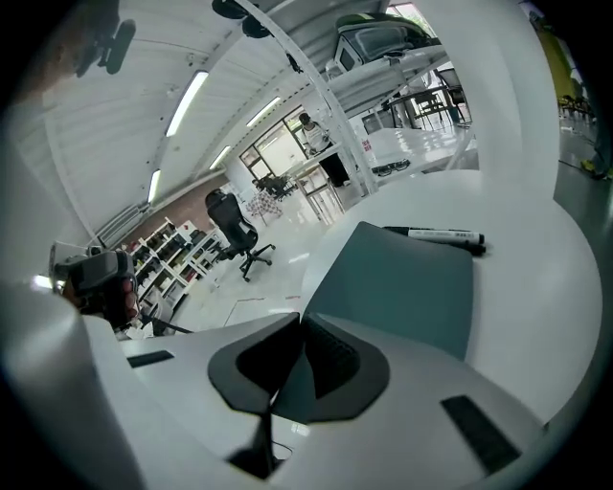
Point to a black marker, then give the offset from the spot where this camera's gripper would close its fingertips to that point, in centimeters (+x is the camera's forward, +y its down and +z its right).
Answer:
(436, 234), offset (5.3, -6.1, 18.5)

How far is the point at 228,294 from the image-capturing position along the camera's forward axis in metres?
1.980

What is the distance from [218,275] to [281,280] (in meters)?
2.038

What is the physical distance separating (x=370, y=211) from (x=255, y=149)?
17.690 ft

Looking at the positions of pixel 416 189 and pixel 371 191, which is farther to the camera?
pixel 371 191

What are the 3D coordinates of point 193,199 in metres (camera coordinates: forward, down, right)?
(3.943, -1.356, -3.699)

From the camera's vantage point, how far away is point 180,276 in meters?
3.133

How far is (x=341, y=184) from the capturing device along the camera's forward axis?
2543 millimetres

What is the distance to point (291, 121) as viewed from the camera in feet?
12.703

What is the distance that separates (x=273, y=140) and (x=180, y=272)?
4.923 metres

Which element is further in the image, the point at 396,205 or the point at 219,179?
the point at 219,179

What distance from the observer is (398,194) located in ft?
0.985

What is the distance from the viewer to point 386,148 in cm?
80.9

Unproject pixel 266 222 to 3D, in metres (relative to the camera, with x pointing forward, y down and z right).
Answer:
(3.493, -0.456, -0.993)

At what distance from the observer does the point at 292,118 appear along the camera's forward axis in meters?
3.810

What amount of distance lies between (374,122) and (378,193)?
15.228 ft

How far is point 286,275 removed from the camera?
1.599m

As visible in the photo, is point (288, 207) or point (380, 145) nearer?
point (380, 145)
